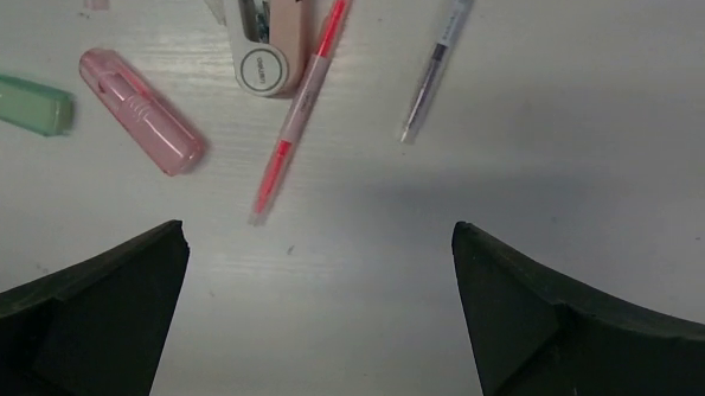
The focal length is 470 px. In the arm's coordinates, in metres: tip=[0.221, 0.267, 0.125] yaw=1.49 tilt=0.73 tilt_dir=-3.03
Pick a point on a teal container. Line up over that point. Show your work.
Teal container: at (39, 108)
Going straight down, the gripper lands at: (361, 180)
Offset right in the picture ~ -0.183 m
Offset up in the picture ~ 0.039 m
Picture right, in the arm's axes = (cos(yaw), sin(yaw)) = (cos(1.49), sin(1.49)) = (0.081, 0.997)
Picture up, in the arm's axes = (-sin(yaw), cos(yaw)) = (-0.997, 0.081)
Move = offset right * picture right + offset up * picture up = -0.183 * (0.081, 0.997) + 0.039 * (-0.997, 0.081) = (-0.054, -0.179) m
Target = tip + move = (0.221, 0.267) + (-0.054, -0.179) = (0.167, 0.088) m
Distance to move = sqrt((-0.054)**2 + (-0.179)**2) = 0.187 m
Lined up to begin with (within 0.02 m)? 0.187 >= 0.02, so no
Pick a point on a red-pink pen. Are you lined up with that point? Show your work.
Red-pink pen: at (316, 71)
Going straight down, the gripper lands at: (361, 180)
Offset right in the picture ~ -0.024 m
Offset up in the picture ~ 0.058 m
Picture right, in the arm's axes = (cos(yaw), sin(yaw)) = (cos(1.49), sin(1.49)) = (0.081, 0.997)
Picture up, in the arm's axes = (-sin(yaw), cos(yaw)) = (-0.997, 0.081)
Move = offset right * picture right + offset up * picture up = -0.024 * (0.081, 0.997) + 0.058 * (-0.997, 0.081) = (-0.060, -0.019) m
Target = tip + move = (0.221, 0.267) + (-0.060, -0.019) = (0.161, 0.248) m
Distance to move = sqrt((-0.060)**2 + (-0.019)**2) = 0.063 m
Lined up (within 0.02 m)? 0.063 >= 0.02, so no
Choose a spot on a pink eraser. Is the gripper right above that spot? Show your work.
Pink eraser: at (158, 128)
Going straight down, the gripper lands at: (361, 180)
Offset right in the picture ~ -0.112 m
Offset up in the picture ~ 0.028 m
Picture right, in the arm's axes = (cos(yaw), sin(yaw)) = (cos(1.49), sin(1.49)) = (0.081, 0.997)
Picture up, in the arm's axes = (-sin(yaw), cos(yaw)) = (-0.997, 0.081)
Move = offset right * picture right + offset up * picture up = -0.112 * (0.081, 0.997) + 0.028 * (-0.997, 0.081) = (-0.037, -0.109) m
Target = tip + move = (0.221, 0.267) + (-0.037, -0.109) = (0.184, 0.158) m
Distance to move = sqrt((-0.037)**2 + (-0.109)**2) = 0.115 m
Lined up (within 0.02 m)? 0.115 >= 0.02, so no
